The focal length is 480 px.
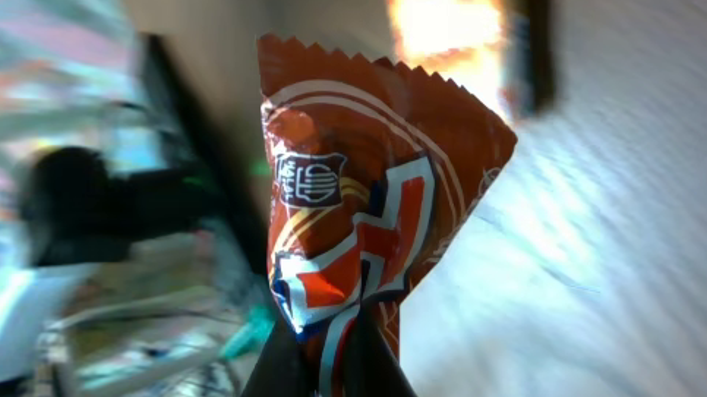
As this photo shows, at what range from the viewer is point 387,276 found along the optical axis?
8.7 centimetres

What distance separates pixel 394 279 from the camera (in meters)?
0.09

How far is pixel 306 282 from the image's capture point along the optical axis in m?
0.08

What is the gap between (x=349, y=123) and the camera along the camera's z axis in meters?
0.08

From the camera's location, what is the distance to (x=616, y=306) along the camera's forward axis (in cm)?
20.4

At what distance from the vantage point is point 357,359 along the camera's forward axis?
7.4cm

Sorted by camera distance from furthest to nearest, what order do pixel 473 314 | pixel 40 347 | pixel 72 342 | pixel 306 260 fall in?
pixel 72 342
pixel 40 347
pixel 473 314
pixel 306 260

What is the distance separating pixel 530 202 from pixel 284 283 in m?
0.17

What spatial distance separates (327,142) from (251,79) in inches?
12.86

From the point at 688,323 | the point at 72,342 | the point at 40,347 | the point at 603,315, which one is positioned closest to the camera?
the point at 688,323

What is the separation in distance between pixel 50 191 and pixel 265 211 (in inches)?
6.48

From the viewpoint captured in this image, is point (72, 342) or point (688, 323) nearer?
point (688, 323)

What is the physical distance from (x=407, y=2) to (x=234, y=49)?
22.4 cm

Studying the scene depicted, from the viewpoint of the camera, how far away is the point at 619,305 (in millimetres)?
203

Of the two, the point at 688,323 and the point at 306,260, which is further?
the point at 688,323

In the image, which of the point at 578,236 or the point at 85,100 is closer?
the point at 578,236

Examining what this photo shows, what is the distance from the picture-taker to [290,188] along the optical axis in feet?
0.26

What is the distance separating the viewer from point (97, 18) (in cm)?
84.8

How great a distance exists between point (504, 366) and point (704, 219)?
0.380 ft

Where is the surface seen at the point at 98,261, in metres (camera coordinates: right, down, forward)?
(-0.202, 0.050, 0.362)

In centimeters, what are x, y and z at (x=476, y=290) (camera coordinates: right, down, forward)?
(6.3, 4.7, 25.3)

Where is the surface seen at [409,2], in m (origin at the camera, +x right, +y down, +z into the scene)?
(0.025, -0.089, 0.213)

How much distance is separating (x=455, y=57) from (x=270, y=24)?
0.19m
